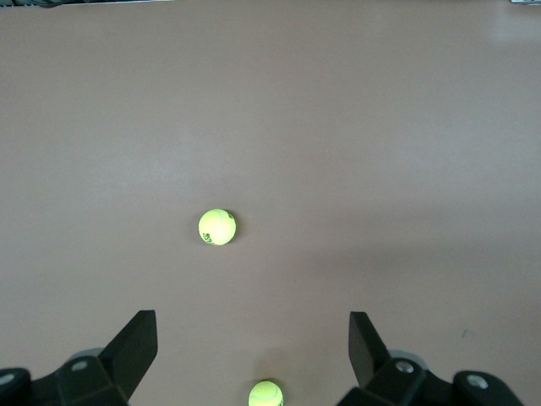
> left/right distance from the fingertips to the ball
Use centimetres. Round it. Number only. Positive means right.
-9
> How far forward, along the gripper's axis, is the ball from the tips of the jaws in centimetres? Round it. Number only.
43
